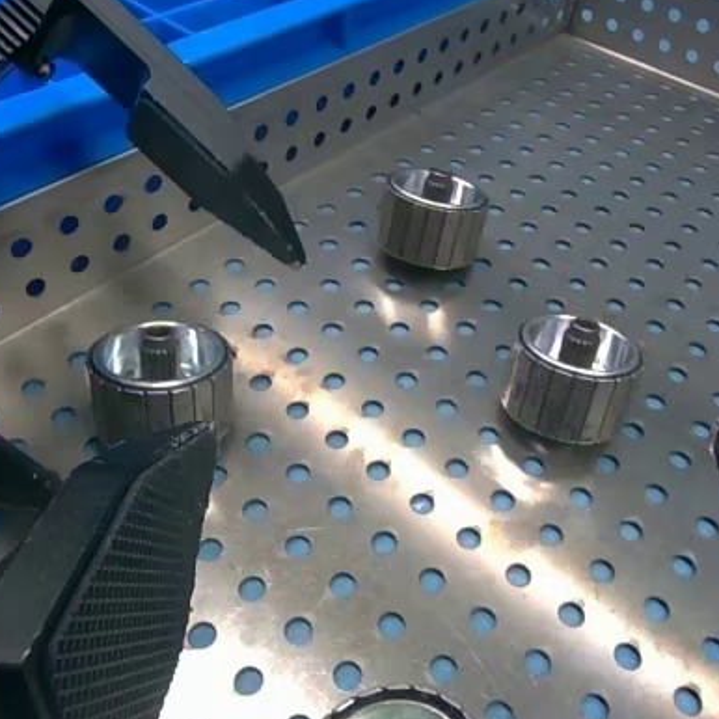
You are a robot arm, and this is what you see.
**If this image were split down the middle into two tiles, which tile would lack the metal roller at <574, 369>, left or right?**
Left

**Pushing the metal roller at <574, 369> from its left side in the image, would it travel toward the edge or the middle of the photo?**
The edge

